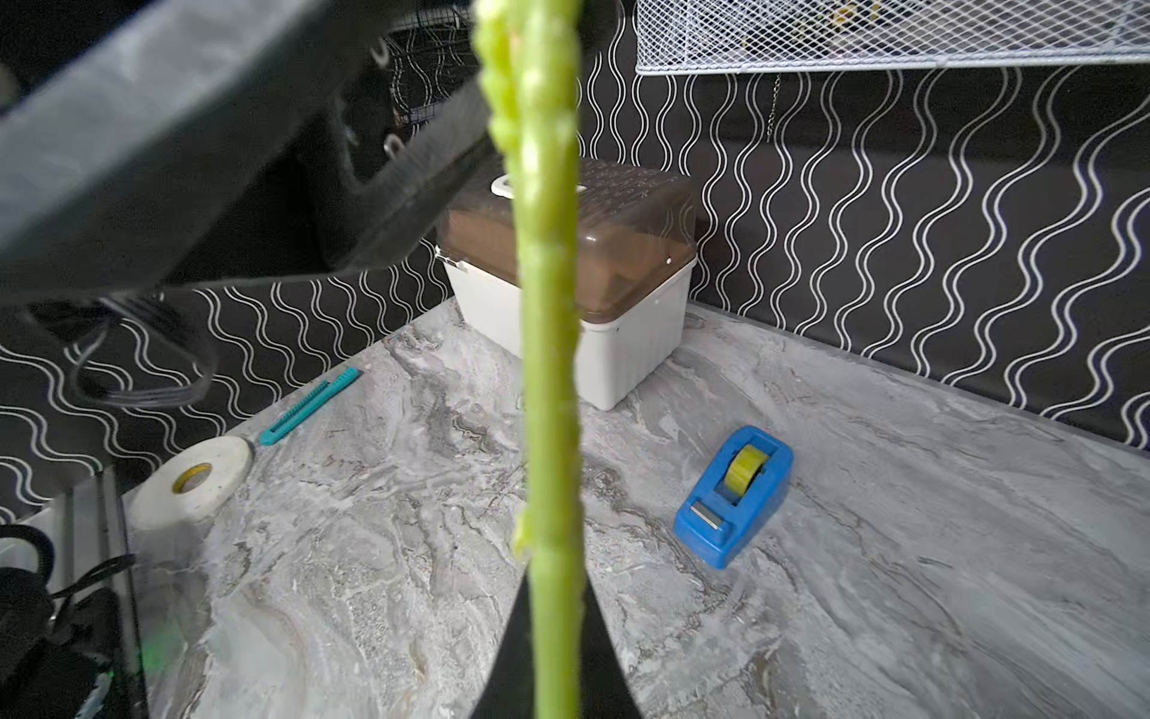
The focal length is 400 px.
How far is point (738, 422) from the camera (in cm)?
45.9
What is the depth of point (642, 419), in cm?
48.0
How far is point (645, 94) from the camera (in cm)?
56.9
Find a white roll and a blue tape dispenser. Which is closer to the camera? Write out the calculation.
White roll: at (189, 488), depth ≈ 50.4 cm
Blue tape dispenser: at (732, 503), depth ≈ 35.6 cm
Comparison: 35.6 < 50.4
Closer to the camera: blue tape dispenser
